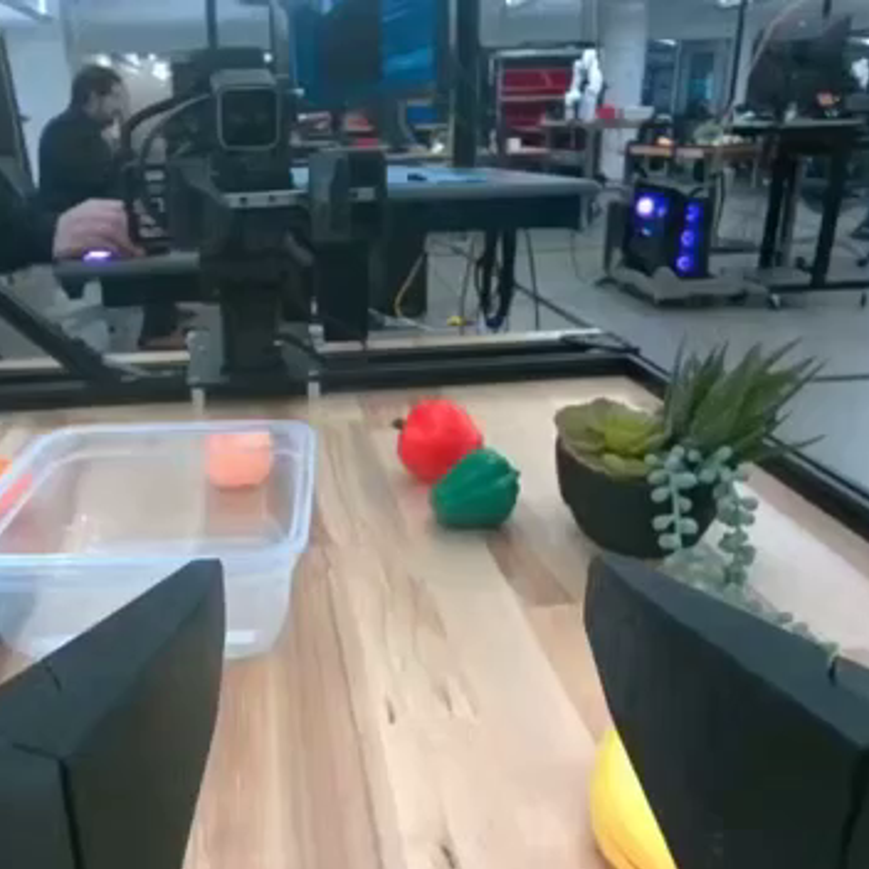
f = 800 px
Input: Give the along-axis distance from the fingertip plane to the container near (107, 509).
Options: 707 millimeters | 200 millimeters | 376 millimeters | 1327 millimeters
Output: 376 millimeters
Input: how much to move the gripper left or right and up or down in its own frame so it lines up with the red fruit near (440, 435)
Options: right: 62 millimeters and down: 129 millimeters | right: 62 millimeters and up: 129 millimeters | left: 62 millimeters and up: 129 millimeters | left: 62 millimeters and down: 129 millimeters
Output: right: 62 millimeters and down: 129 millimeters
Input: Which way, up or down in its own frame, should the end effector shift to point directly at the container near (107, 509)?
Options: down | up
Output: down
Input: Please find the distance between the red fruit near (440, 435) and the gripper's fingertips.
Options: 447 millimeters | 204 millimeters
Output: 447 millimeters
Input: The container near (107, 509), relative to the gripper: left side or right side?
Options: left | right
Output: left
